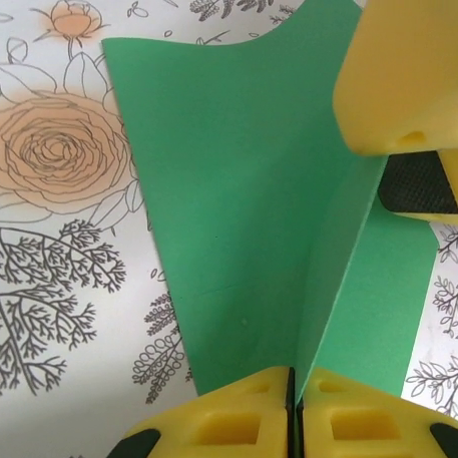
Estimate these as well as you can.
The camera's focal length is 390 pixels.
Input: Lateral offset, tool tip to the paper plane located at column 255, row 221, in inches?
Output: 0.5 in left
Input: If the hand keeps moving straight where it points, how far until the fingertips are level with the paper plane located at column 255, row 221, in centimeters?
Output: roughly 4.5 cm
